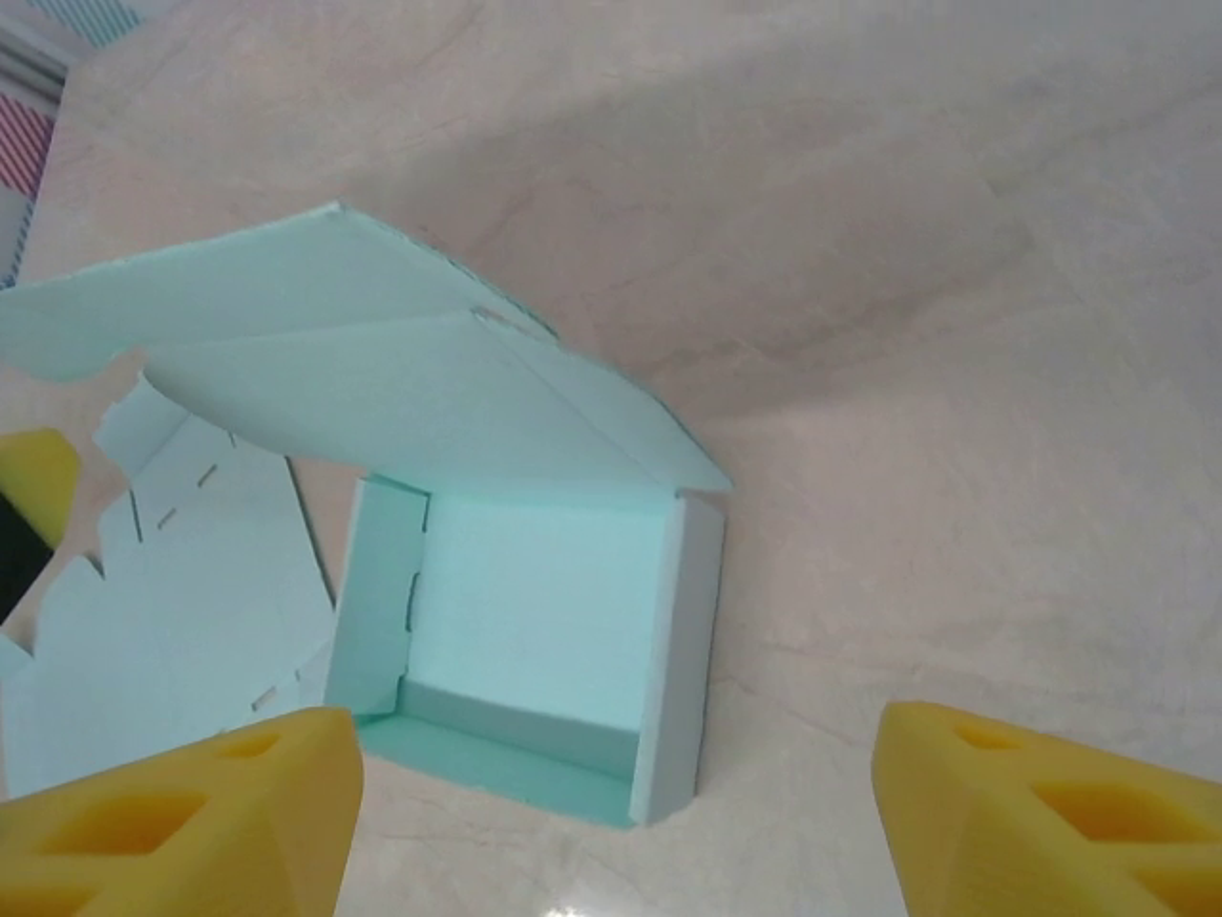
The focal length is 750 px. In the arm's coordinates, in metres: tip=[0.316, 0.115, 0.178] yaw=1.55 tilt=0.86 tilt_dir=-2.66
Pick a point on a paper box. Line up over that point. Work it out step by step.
Paper box: pixel (527, 602)
Spot straight below the gripper: (875, 696)
Gap right in the picture: about -0.135 m
Gap up in the picture: about 0.036 m
Picture right, in the arm's axes = (cos(yaw), sin(yaw)) = (cos(1.55), sin(1.55)) = (0.021, 1.000)
Picture up, in the arm's axes = (-sin(yaw), cos(yaw)) = (-1.000, 0.021)
Move = gap right * picture right + gap up * picture up = -0.135 * (0.021, 1.000) + 0.036 * (-1.000, 0.021) = (-0.039, -0.134) m
Target = tip + move = (0.316, 0.115) + (-0.039, -0.134) = (0.277, -0.019) m
Distance to move = sqrt((-0.039)^2 + (-0.134)^2) = 0.140 m
Already lined up (within 0.02 m)? 0.140 >= 0.02, so no
